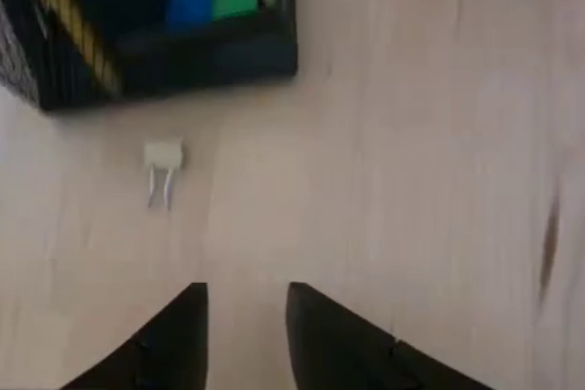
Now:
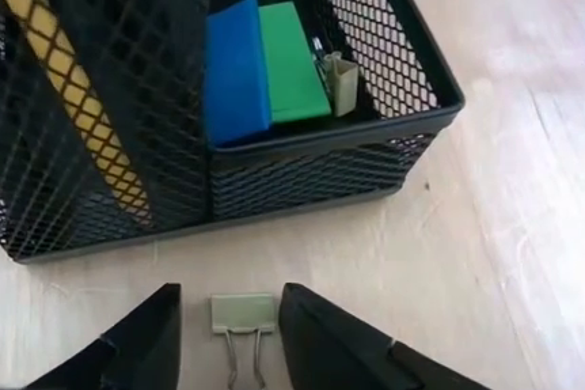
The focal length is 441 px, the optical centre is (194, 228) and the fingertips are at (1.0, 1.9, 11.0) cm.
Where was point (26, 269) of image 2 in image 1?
[48, 118]
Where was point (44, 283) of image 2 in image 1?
[58, 128]
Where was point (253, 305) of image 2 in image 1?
[170, 151]
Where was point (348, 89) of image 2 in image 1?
out of view
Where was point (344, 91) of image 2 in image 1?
out of view
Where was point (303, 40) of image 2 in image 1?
out of view
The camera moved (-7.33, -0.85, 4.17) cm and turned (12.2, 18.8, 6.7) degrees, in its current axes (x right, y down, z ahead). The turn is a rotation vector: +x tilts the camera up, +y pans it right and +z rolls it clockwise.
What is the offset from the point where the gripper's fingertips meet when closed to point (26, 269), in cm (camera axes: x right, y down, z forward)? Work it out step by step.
Same point in image 1: (48, 118)
Lens distortion: small
Without the rotation = (48, 118) rotated by (-12.2, -18.8, -6.7) degrees = (-141, 233)
Disparity in x = -141 - 26 = -167 px
Pixels from centre = -141 - 194 = -335 px
Depth = (focal length * move right - pixels from centre * move ahead) / disparity = (441 * (-7.33) - (-335) * 4.17) / (-167) = (-3232.53 - (-1396.95)) / (-167) = -1835.58 / (-167) = 11.0 cm
Right of the camera = (x - centre x) * depth / focal length = (26 - 194) * 11.0 / 441 = -4.2 cm
Down from the camera = (y - centre y) * depth / focal length = (269 - 228) * 11.0 / 441 = 1.0 cm
From the fingertips = (right, down, depth) - fingertips = (-4.2, 1.0, 11.0) - (1.0, 1.9, 11.0) = (-5.2, -0.9, 0.0) cm
Between the fingers? no
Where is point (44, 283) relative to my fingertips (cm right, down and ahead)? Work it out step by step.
Same point in image 1: (58, 128)
Lens distortion: small
Without the rotation = (58, 128) rotated by (-12.2, -18.8, -6.7) degrees = (-127, 243)
Disparity in x = -127 - 44 = -171 px
Pixels from centre = -127 - 194 = -321 px
Depth = (focal length * move right - pixels from centre * move ahead) / disparity = (441 * (-7.33) - (-321) * 4.17) / (-171) = (-3232.53 - (-1338.57)) / (-171) = -1893.96 / (-171) = 11.1 cm
Right of the camera = (x - centre x) * depth / focal length = (44 - 194) * 11.1 / 441 = -3.8 cm
Down from the camera = (y - centre y) * depth / focal length = (283 - 228) * 11.1 / 441 = 1.4 cm
From the fingertips = (right, down, depth) - fingertips = (-3.8, 1.4, 11.1) - (1.0, 1.9, 11.0) = (-4.8, -0.5, 0.1) cm
Between the fingers? maybe
